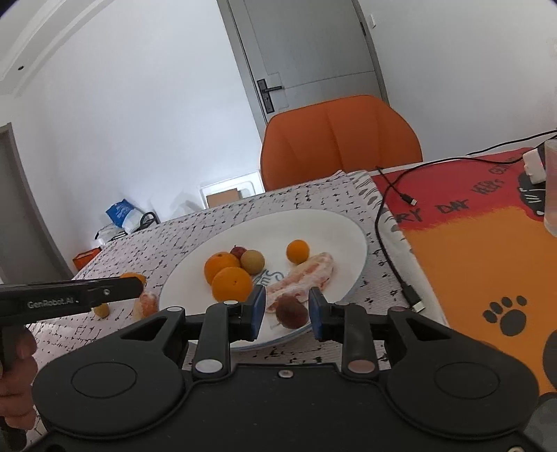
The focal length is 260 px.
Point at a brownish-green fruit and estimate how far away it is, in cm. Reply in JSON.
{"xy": [252, 261], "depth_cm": 26.7}
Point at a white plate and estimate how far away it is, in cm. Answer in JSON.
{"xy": [331, 233], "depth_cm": 26.7}
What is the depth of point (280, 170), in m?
0.702
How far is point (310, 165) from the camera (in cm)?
73.2
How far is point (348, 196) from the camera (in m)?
0.393
